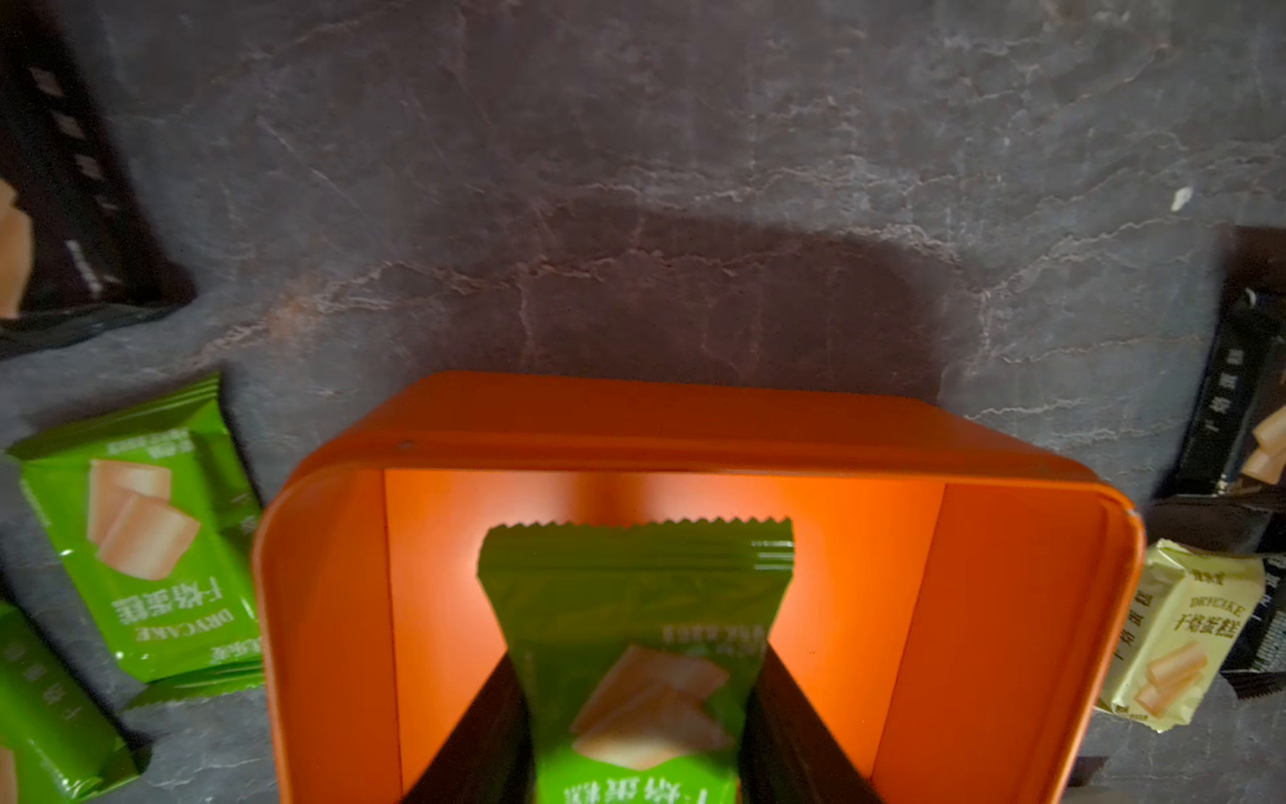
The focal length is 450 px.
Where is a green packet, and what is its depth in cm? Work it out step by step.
Pixel: (136, 487)
Endpoints: (112, 413), (206, 696)
Size in pixels = √((206 − 112)² + (696 − 413)²) = 298 px
Real size ≈ 8.0 cm
Depth = focal length × real size / size in pixels = 450 × 8.0 / 298 = 12.1 cm
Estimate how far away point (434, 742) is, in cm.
15.8
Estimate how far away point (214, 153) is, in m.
0.112
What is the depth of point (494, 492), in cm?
13.9
